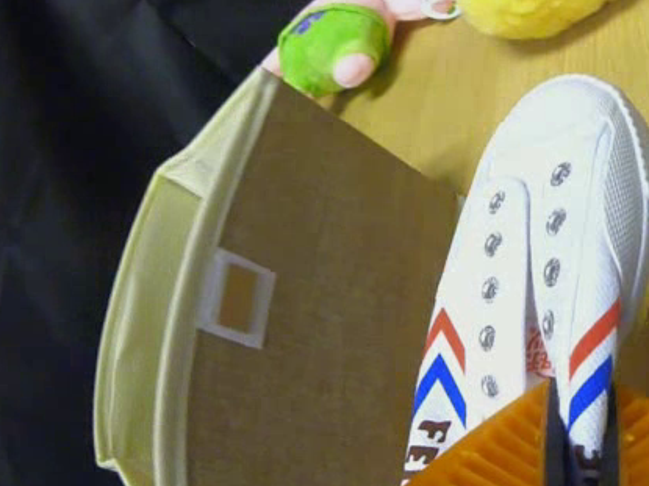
Operator: closer to camera: point (343, 47) or the storage box at (258, 332)? Answer in a sentence.
Robot: The storage box at (258, 332) is nearer.
Operator: closer to camera: point (280, 239) or point (221, 46)? Answer in a sentence.
Robot: Point (280, 239) is nearer.
Operator: closer to camera: point (410, 255) or point (302, 310)? Answer in a sentence.
Robot: Point (302, 310) is nearer.
Operator: How far into the scene is point (341, 194), counting from the camera? Tell me briefly.
Robot: 26.5 cm or so.
Operator: What's the distance from my viewpoint to point (247, 94)? Answer in a sentence.
Robot: It's about 25.2 cm away.
Operator: I'm wondering how far the storage box at (258, 332) is from point (302, 310). Answer in a sentence.
Robot: The distance is about 2.7 cm.
